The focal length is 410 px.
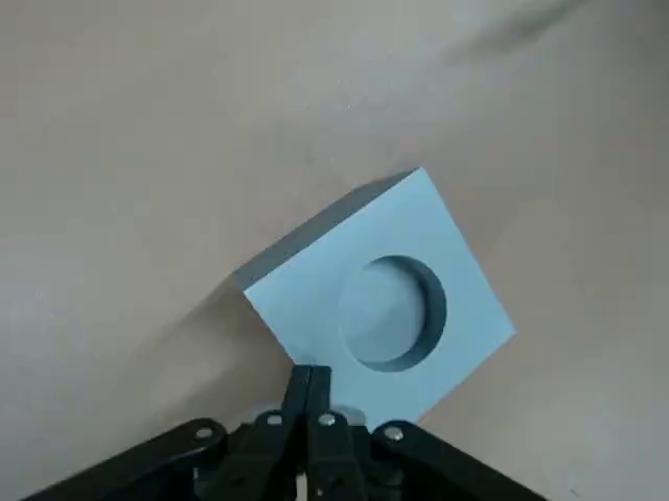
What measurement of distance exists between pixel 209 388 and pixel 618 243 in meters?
0.310

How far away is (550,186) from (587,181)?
0.035 meters

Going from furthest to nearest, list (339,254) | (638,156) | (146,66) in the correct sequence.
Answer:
(638,156) > (146,66) > (339,254)

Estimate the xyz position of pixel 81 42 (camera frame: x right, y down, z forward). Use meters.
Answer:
(-0.128, -0.108, 0.202)

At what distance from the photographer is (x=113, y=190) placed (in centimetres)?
21.0

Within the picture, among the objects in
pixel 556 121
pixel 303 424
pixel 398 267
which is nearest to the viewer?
pixel 303 424

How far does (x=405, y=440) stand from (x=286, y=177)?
17.0 centimetres

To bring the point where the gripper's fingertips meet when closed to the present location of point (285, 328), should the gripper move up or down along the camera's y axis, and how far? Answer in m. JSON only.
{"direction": "up", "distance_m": 0.023}

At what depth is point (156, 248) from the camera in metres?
0.218

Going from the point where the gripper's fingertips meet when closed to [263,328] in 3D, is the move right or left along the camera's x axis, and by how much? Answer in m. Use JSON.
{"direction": "left", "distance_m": 0.034}

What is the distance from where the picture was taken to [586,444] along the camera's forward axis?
311 mm

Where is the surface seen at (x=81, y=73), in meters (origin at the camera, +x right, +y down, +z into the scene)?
(-0.129, -0.092, 0.203)

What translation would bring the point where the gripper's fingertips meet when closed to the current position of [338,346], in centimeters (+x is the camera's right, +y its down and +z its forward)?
(0.9, -1.4, 0.9)

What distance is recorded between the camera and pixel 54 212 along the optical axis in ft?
0.668

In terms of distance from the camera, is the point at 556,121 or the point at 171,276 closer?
the point at 171,276

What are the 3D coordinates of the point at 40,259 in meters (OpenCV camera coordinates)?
(-0.150, 0.002, 0.203)

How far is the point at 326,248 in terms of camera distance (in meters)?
0.163

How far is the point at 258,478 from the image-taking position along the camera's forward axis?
80 mm

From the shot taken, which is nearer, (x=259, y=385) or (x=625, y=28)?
(x=259, y=385)

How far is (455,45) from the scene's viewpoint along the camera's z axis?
259 mm

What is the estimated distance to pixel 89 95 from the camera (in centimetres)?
20.4

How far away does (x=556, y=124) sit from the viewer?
0.285 meters

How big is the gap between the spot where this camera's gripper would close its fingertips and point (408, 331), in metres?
0.055

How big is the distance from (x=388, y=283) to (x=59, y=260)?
167 mm

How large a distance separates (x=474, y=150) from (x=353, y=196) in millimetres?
101

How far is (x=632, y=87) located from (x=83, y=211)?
381mm

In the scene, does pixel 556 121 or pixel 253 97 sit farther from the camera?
pixel 556 121
